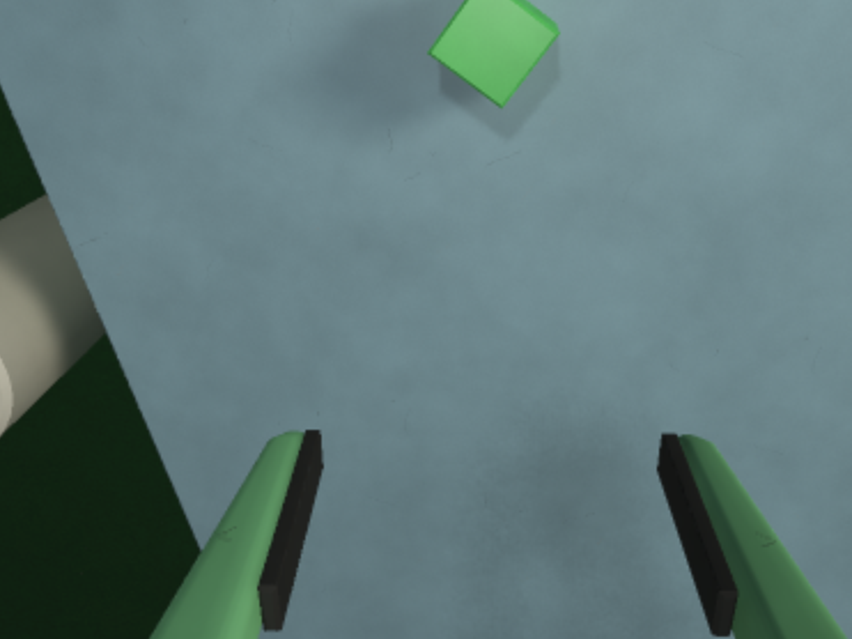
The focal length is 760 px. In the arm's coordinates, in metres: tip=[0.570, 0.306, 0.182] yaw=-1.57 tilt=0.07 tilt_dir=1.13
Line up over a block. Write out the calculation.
Block: pixel (494, 40)
Where the gripper would land: (510, 92)
Gap right in the image ≈ -0.006 m
Gap up in the image ≈ 0.025 m
Image right, in the arm's axes = (cos(yaw), sin(yaw)) = (cos(-1.57), sin(-1.57)) = (0.001, -1.000)
Image up, in the arm's axes = (-sin(yaw), cos(yaw)) = (1.000, 0.001)
Move = gap right × image right + gap up × image up = -0.006 × (0.001, -1.000) + 0.025 × (1.000, 0.001) = (0.025, 0.006) m
New position = tip + move = (0.570, 0.306) + (0.025, 0.006) = (0.595, 0.312) m
Distance to move = √(0.025² + 0.006²) = 0.026 m
Lined up before the move (within 0.02 m)? 0.026 ≥ 0.02, so no
